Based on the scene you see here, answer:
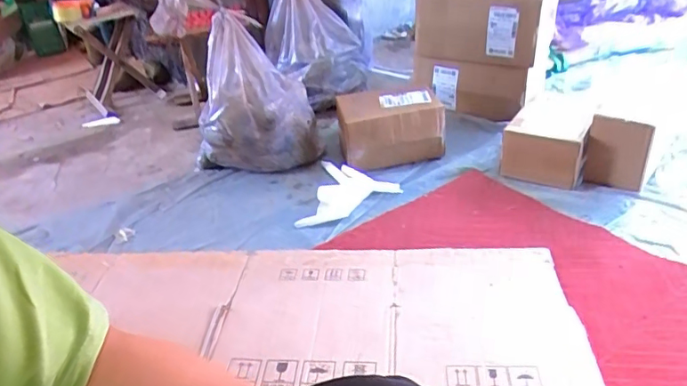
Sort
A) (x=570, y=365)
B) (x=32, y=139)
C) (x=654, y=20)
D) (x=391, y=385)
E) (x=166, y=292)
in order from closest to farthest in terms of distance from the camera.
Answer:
1. (x=391, y=385)
2. (x=570, y=365)
3. (x=166, y=292)
4. (x=32, y=139)
5. (x=654, y=20)

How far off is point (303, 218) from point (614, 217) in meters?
0.706

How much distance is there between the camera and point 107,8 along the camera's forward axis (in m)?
2.224

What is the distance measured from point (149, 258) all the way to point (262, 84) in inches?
19.97

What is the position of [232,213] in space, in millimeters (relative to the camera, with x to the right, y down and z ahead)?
(-280, 53, 1336)

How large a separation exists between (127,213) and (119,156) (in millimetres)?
460

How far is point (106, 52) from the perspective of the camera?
6.617ft

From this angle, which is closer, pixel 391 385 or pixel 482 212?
pixel 391 385

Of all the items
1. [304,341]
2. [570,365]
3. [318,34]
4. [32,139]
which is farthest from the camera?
[32,139]

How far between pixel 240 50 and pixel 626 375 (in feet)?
3.564

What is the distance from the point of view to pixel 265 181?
1.446 metres

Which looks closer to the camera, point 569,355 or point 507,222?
point 569,355

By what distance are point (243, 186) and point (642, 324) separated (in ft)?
3.244

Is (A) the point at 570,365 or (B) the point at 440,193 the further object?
(B) the point at 440,193

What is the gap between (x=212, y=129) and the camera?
4.423ft

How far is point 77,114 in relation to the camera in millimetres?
2098

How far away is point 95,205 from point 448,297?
3.393 feet

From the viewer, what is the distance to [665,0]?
2.330 metres

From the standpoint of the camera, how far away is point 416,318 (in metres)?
0.960

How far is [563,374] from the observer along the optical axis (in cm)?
81.4

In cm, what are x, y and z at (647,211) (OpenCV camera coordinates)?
(67.8, 4.1, 117.8)

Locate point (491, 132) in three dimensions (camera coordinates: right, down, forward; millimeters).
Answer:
(463, -190, 1651)

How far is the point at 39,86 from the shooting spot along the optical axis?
2.483m
